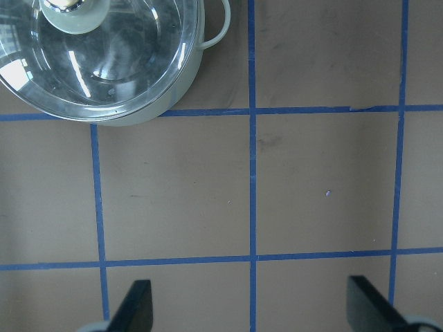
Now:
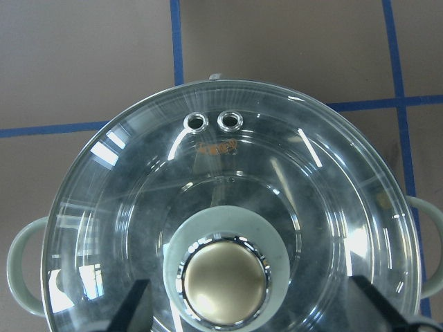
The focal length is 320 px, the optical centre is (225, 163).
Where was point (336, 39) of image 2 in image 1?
out of view
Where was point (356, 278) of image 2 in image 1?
on the gripper
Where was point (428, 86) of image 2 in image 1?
out of view
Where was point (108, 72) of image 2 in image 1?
out of view
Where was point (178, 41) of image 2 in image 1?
out of view
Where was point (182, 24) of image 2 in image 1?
out of view
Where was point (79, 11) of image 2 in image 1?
out of view
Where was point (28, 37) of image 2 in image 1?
out of view
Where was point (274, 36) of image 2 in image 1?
out of view
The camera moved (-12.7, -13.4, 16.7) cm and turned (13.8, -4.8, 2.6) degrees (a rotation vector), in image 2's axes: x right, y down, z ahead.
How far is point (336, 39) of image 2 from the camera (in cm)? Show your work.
Same point in image 1: out of view, so can't triangulate
Depth by eye ≈ 36.0 cm
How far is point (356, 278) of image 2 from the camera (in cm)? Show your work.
Same point in image 1: it moves with the camera, so can't triangulate
Depth by eye ≈ 13.9 cm
